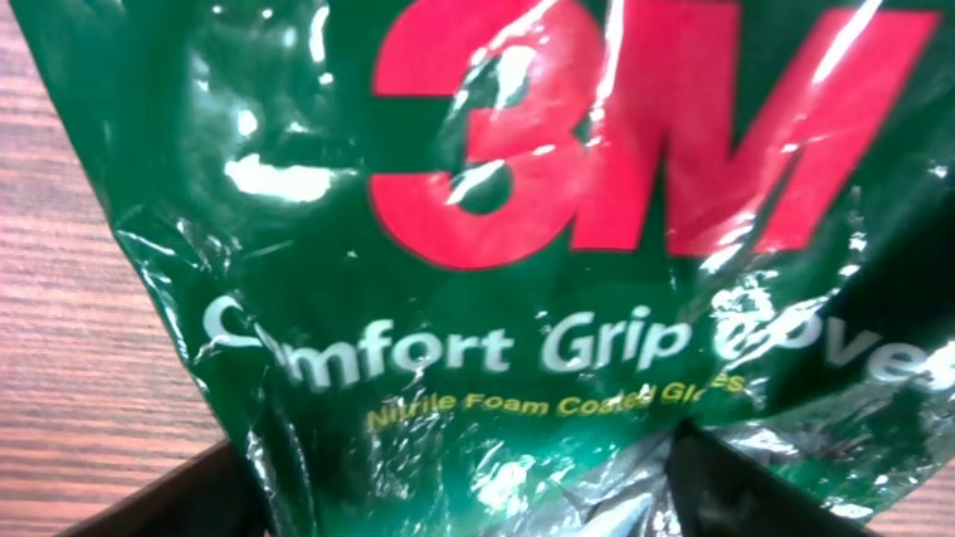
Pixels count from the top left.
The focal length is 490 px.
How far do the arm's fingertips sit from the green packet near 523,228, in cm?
4.8 centimetres.
